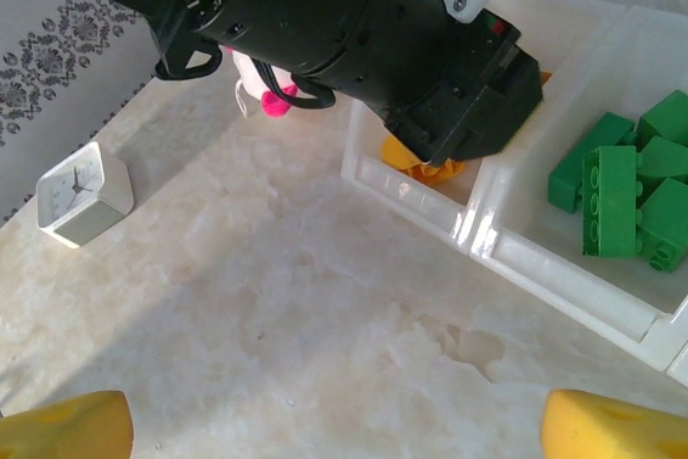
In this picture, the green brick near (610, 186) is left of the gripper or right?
right

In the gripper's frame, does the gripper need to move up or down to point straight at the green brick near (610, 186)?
down

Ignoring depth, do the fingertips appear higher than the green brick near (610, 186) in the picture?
no

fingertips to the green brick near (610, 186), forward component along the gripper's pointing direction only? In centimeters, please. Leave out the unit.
18.4

